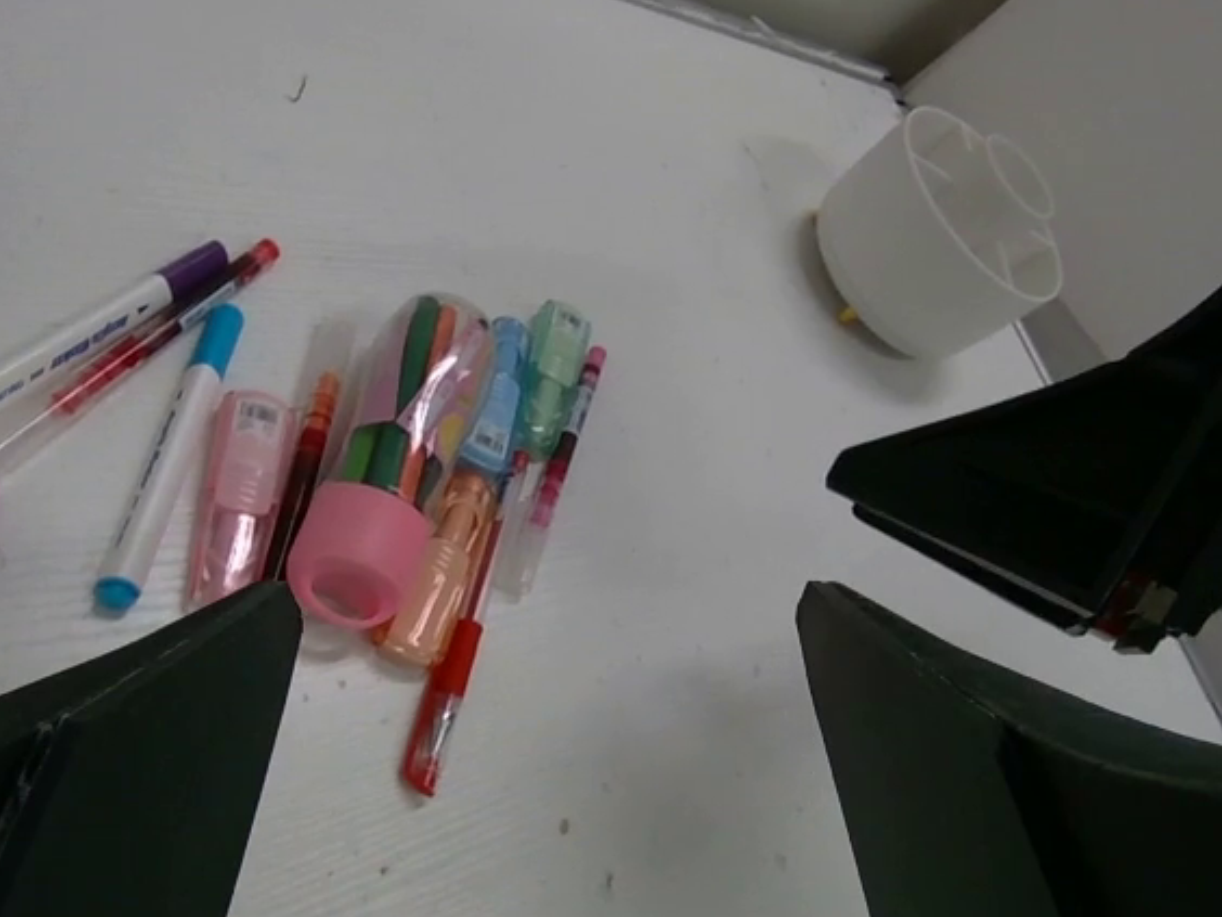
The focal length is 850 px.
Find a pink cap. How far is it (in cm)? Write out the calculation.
Location: (382, 495)
Edge pixels: (333, 625), (379, 488)
Size in the image = √((379 - 333)² + (625 - 488)²) = 145 px
Actual size ≈ 4.9 cm
Distance = focal length · actual size / size in the image = 850 · 4.9 / 145 = 28.7 cm
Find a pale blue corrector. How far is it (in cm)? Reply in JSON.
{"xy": [501, 408], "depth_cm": 36.4}
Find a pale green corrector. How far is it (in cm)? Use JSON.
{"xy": [557, 347], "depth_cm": 39.4}
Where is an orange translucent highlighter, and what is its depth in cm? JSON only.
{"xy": [447, 571], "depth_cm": 31.8}
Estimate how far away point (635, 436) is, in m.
0.42
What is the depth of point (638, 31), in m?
0.58
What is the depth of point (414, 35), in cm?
45.1
